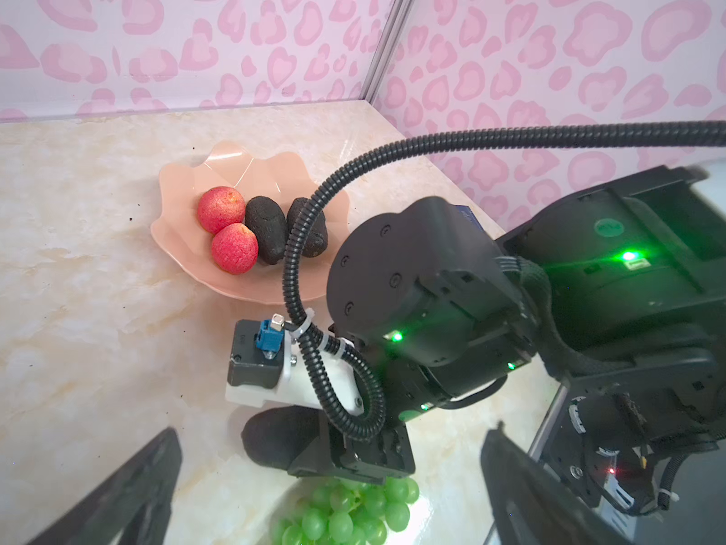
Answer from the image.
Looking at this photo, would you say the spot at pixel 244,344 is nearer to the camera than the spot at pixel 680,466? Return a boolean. True
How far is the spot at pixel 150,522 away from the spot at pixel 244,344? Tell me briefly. Around 4.2 inches.
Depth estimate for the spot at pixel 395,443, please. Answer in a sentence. It's roughly 8.6 inches from the lens.
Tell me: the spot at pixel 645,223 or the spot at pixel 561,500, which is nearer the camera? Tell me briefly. The spot at pixel 561,500.
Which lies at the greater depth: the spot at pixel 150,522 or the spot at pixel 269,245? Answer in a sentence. The farther one is the spot at pixel 269,245.
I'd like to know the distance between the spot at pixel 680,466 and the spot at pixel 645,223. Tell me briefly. Roughly 21.0 inches.
